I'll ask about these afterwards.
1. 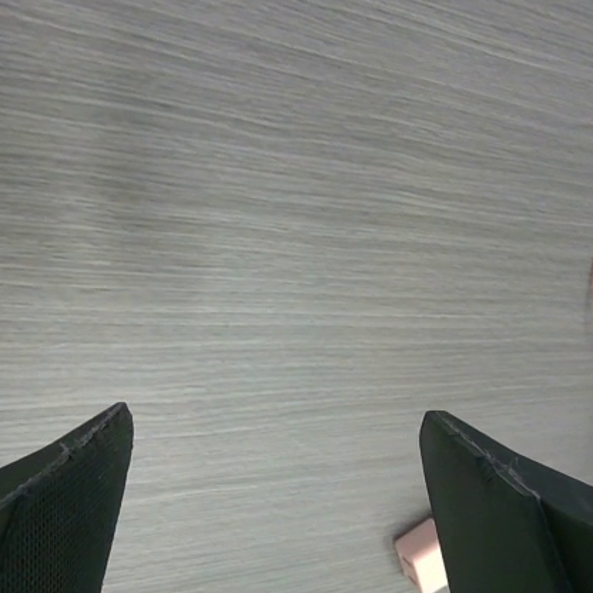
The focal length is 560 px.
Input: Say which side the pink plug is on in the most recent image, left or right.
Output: right
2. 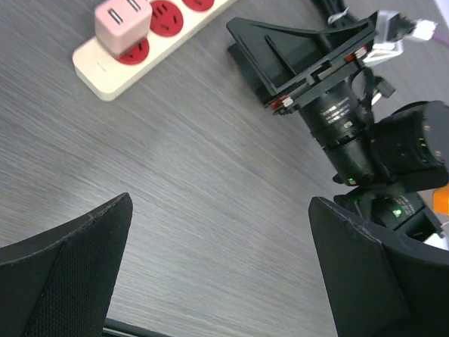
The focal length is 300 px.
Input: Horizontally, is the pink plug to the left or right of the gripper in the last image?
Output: left
